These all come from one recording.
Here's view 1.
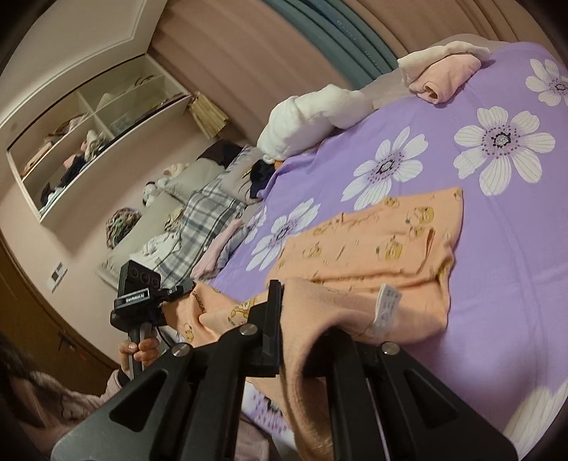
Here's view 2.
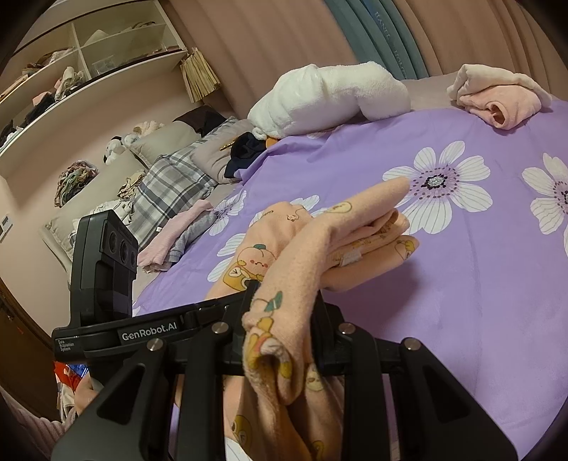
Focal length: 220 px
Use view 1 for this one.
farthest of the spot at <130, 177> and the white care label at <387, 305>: the spot at <130, 177>
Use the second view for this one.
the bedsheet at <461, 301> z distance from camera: 15.9 cm
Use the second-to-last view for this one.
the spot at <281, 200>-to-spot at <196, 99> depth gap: 74.2 cm
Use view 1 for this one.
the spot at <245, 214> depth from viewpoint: 118.6 cm
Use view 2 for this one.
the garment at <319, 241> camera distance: 8.9 cm
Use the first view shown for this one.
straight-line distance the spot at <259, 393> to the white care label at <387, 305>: 26.3 cm
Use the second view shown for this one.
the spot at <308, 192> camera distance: 50.5 cm
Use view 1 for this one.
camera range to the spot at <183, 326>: 27.9 cm
